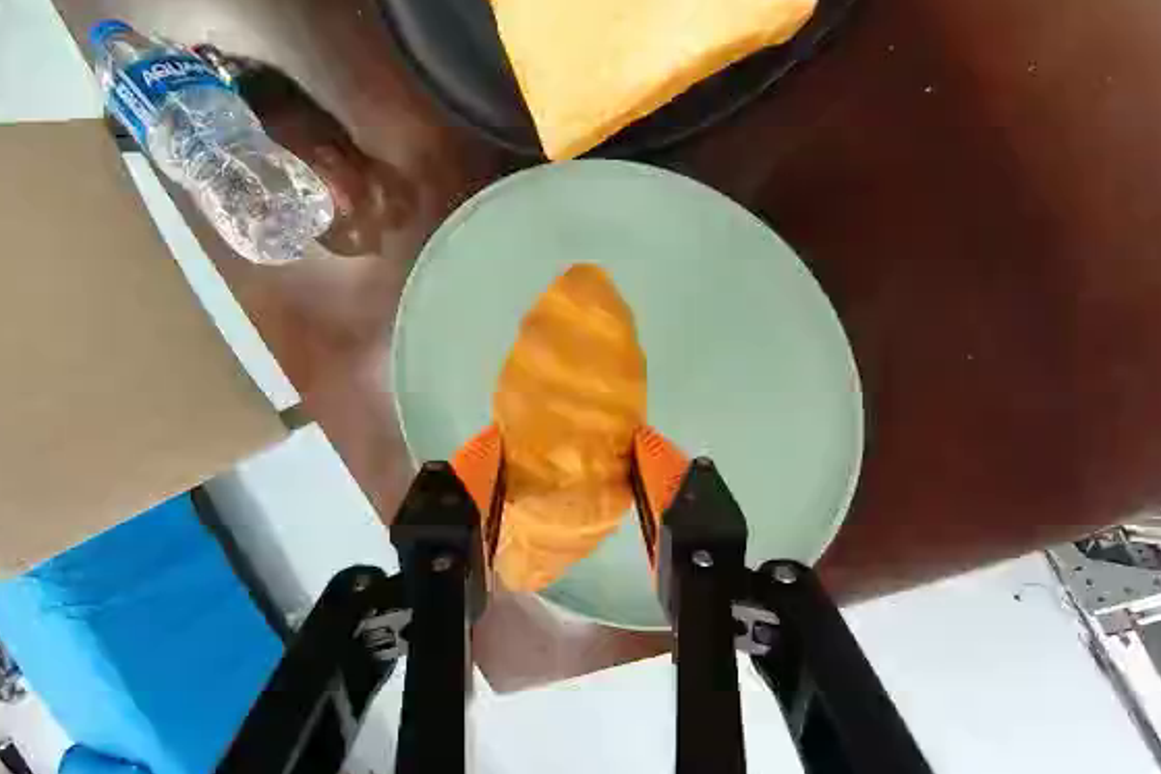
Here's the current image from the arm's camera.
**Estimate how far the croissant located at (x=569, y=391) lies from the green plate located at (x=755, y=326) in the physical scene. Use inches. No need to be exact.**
4in

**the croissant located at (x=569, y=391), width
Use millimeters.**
52mm

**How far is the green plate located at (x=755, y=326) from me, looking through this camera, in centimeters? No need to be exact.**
23cm

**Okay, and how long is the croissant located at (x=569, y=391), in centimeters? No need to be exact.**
11cm

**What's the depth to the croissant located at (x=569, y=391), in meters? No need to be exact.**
0.17m

